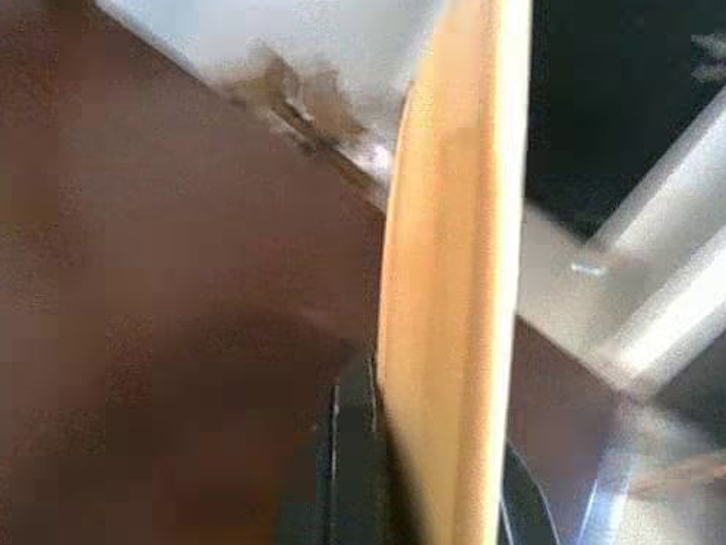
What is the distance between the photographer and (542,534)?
0.239 ft

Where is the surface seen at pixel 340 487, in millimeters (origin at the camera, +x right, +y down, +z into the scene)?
(-3, 27, 74)

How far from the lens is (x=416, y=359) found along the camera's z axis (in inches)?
2.98

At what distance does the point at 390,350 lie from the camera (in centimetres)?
9.0

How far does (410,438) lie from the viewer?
0.248 feet

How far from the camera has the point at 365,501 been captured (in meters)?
0.072

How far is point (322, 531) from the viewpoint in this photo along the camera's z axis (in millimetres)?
70

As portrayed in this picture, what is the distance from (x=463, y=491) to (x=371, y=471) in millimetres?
19

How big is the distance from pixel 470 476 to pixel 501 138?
34mm

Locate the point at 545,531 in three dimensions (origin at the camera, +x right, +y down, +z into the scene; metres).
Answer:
(0.023, 0.032, 0.073)

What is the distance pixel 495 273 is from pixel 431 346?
15 millimetres

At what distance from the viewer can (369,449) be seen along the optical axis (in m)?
0.079

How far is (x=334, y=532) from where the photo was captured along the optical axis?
0.069 metres

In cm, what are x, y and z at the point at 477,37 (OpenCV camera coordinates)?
(1.3, -2.7, 6.9)

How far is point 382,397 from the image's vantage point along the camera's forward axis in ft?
0.299
